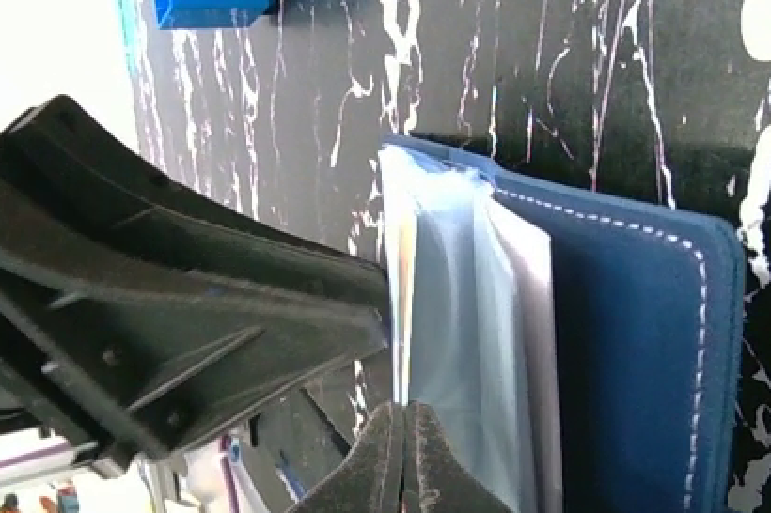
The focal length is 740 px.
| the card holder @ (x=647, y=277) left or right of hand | right |
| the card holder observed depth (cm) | 12.0 |
